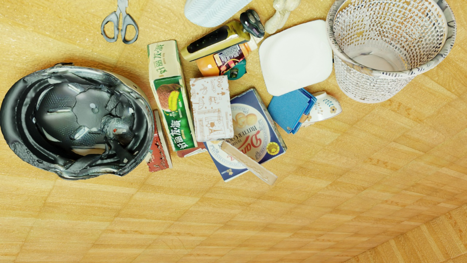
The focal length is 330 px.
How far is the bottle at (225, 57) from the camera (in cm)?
70.2
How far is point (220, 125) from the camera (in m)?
0.668
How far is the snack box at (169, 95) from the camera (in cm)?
73.8
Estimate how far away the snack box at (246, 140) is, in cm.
85.3
